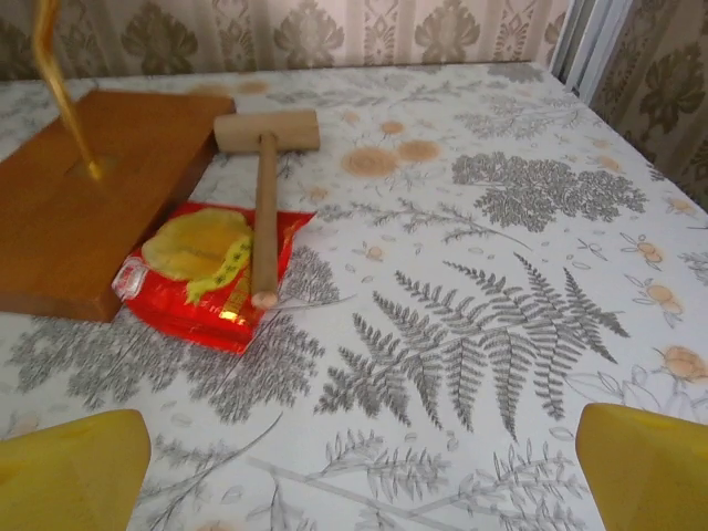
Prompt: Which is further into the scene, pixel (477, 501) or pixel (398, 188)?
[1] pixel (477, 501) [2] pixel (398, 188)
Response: 2

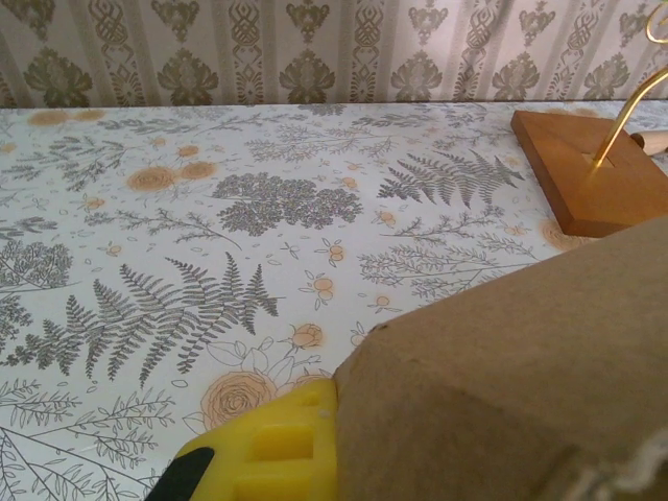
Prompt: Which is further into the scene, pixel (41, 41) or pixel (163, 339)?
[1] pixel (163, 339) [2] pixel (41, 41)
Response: 2

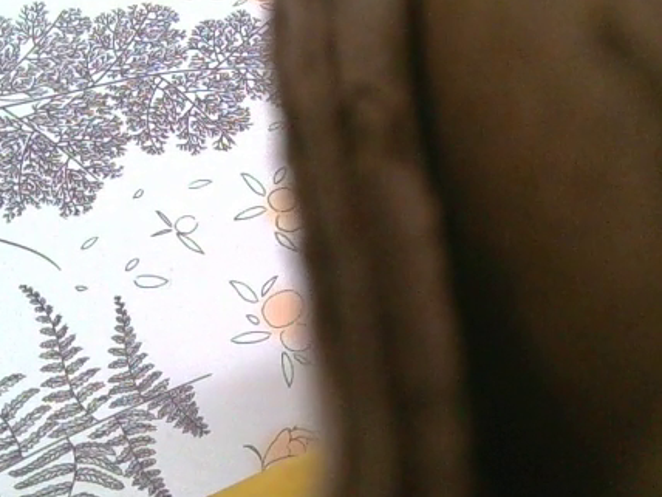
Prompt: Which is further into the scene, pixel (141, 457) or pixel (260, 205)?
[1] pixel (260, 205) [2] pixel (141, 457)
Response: 1

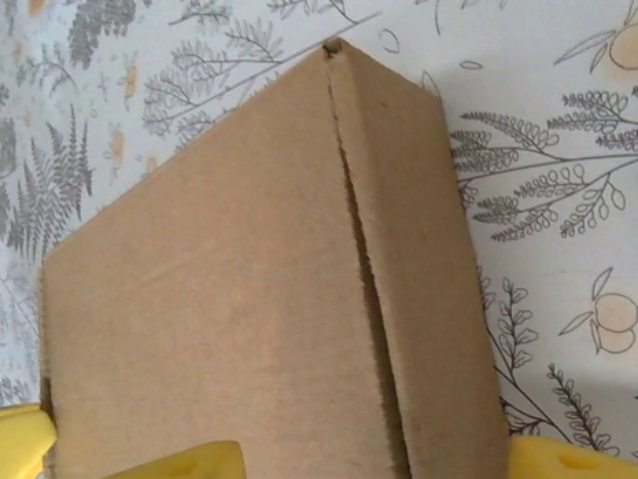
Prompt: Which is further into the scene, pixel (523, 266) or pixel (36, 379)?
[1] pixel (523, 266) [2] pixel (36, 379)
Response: 2

